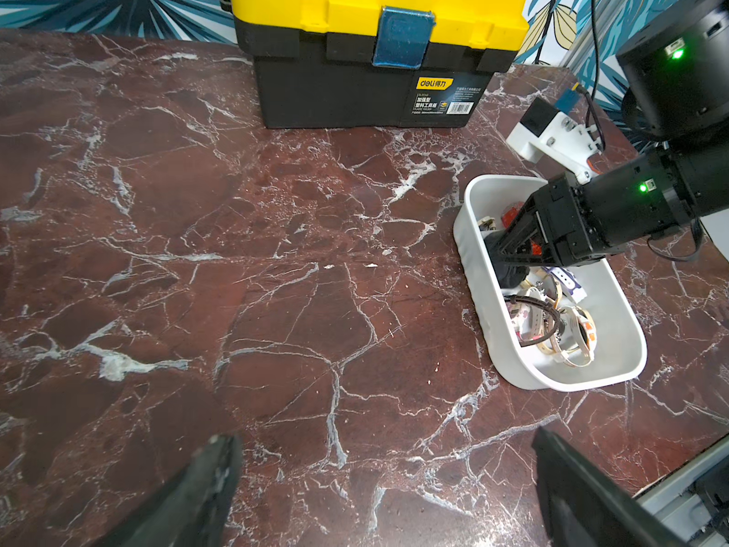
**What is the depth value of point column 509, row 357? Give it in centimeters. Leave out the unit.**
29.2

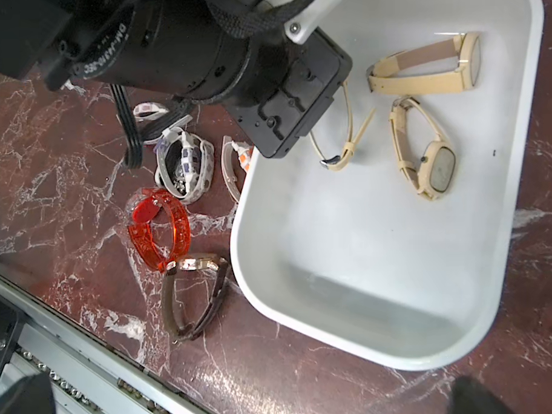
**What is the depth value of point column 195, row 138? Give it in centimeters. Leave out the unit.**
39.3

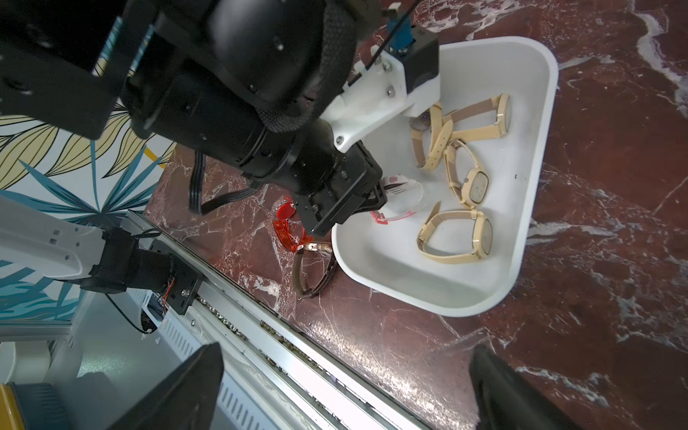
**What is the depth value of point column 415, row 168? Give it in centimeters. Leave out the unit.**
31.1

